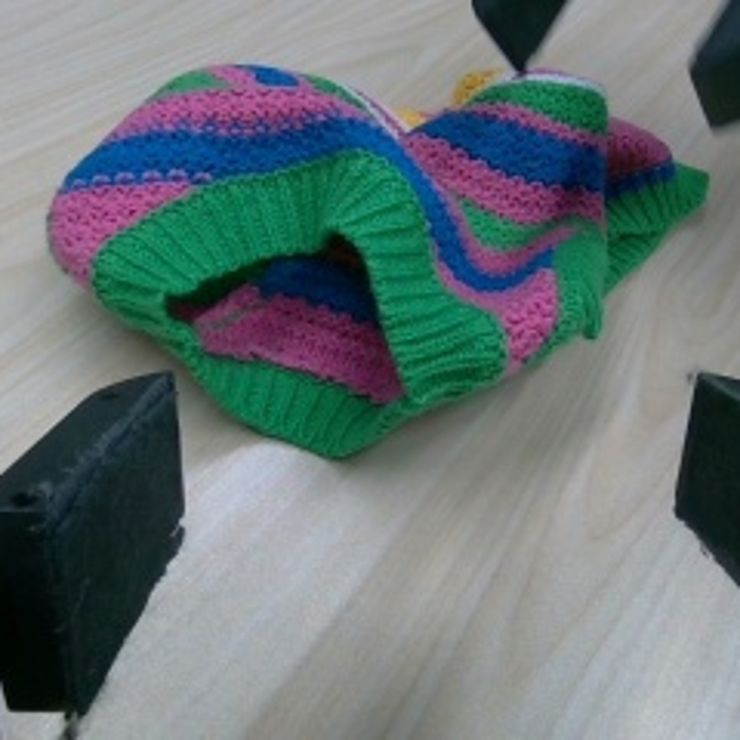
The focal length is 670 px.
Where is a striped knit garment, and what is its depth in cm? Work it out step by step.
Location: (316, 238)
Edge pixels: (204, 71), (540, 356)
Size in the image = sqrt((540 - 204)**2 + (356 - 71)**2) = 441 px
Real size ~ 11.0 cm
Distance = focal length * real size / size in the image = 670 * 11.0 / 441 = 16.7 cm
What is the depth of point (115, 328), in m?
0.19
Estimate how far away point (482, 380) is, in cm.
14.7
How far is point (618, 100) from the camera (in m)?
0.30
